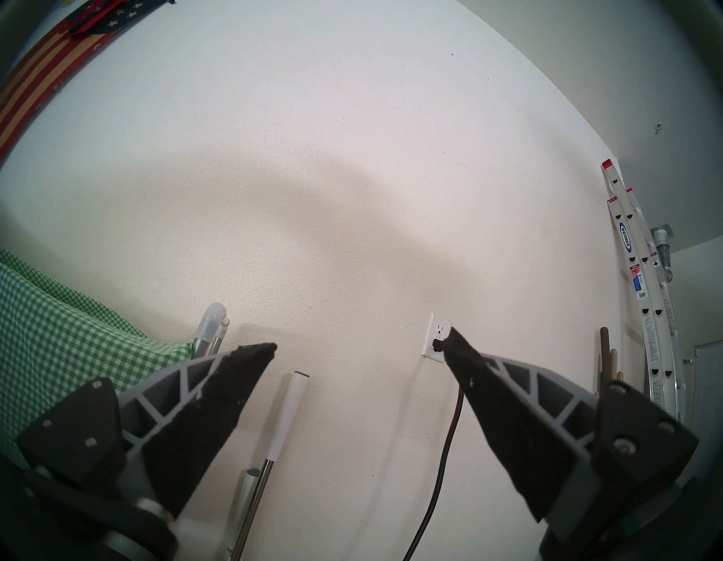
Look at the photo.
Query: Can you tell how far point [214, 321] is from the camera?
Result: 8.9 inches
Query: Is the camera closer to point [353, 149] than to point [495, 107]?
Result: yes
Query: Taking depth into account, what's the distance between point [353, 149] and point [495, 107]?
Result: 32.1 inches
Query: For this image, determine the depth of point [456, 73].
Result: 40.7 inches
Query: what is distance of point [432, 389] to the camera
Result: 25.2 inches
